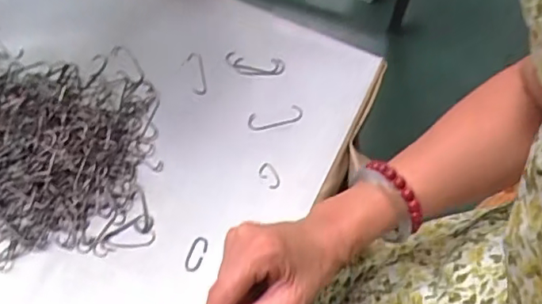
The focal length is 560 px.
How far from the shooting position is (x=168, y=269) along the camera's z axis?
0.448 metres

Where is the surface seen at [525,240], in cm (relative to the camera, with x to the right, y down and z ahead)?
(14.3, 4.9, 31.2)

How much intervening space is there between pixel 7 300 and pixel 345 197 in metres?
0.277

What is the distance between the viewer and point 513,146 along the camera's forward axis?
1.345 ft

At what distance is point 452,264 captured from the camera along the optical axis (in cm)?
44.5

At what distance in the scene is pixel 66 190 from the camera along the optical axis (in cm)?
45.7

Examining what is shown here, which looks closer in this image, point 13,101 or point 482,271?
point 482,271

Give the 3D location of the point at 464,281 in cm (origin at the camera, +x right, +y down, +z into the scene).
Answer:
(14.6, 9.7, 41.9)

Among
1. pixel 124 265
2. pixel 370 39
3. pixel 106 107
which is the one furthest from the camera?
pixel 370 39

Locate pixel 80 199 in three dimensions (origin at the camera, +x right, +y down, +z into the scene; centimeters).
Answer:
(-15.7, 3.9, 45.8)

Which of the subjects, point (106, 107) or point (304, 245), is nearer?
point (304, 245)

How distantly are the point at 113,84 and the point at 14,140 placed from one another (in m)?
0.099

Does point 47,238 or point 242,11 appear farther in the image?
point 242,11

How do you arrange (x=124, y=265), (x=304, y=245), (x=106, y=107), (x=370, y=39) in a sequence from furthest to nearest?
(x=370, y=39) > (x=106, y=107) > (x=124, y=265) > (x=304, y=245)

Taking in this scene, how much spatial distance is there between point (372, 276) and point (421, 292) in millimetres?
54

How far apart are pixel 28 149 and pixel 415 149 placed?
312mm

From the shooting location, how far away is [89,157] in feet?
1.522

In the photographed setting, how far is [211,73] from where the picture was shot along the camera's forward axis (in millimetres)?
514

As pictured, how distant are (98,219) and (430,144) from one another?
27.4cm

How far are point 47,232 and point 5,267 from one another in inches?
1.69

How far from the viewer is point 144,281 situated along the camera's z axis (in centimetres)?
44.4

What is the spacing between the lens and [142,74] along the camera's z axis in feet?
1.695

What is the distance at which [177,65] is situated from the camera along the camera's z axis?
0.522 metres
